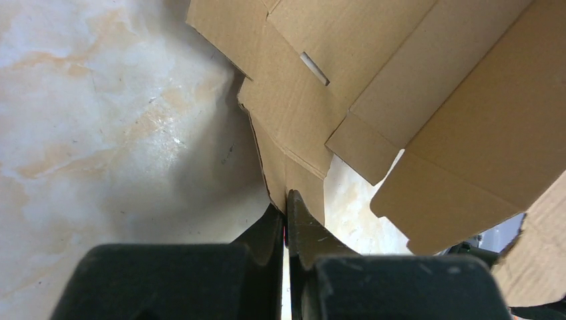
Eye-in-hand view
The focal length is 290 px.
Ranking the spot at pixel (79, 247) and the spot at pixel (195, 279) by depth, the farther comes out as the spot at pixel (79, 247).
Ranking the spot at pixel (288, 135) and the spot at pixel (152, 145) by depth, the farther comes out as the spot at pixel (288, 135).
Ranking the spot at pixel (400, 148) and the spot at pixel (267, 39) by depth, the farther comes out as the spot at pixel (400, 148).
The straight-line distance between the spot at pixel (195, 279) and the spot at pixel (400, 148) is 182 mm.
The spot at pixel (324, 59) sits 168 mm from the camera.
